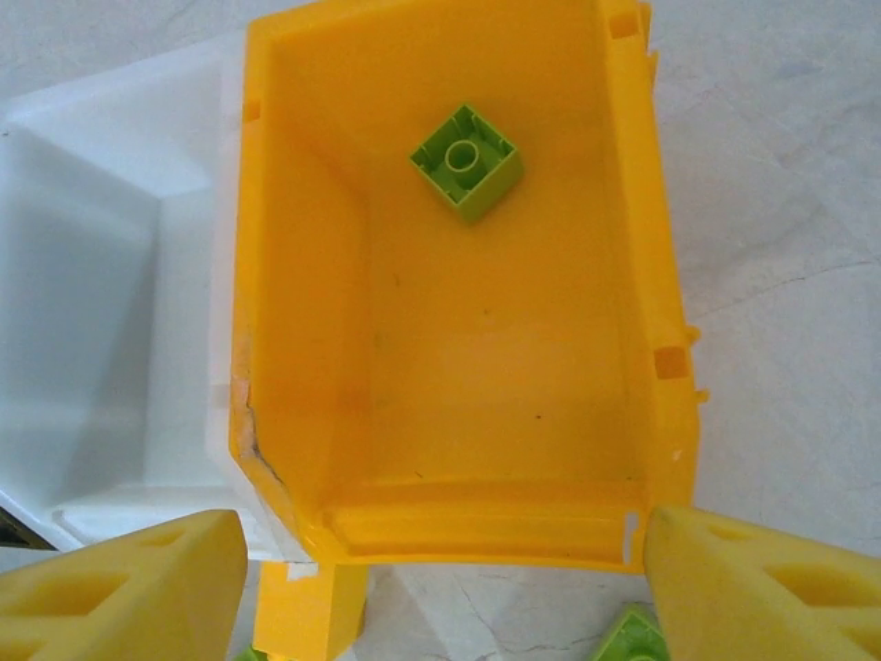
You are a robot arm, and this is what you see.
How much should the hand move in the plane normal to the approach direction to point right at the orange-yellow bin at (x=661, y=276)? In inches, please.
right: 2.1 inches; up: 1.1 inches

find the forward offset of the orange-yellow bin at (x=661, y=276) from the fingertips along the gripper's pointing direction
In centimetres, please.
5.4 centimetres

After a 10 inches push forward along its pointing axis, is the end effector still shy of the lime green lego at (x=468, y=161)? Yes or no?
no

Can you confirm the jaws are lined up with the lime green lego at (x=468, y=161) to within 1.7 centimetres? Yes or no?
no

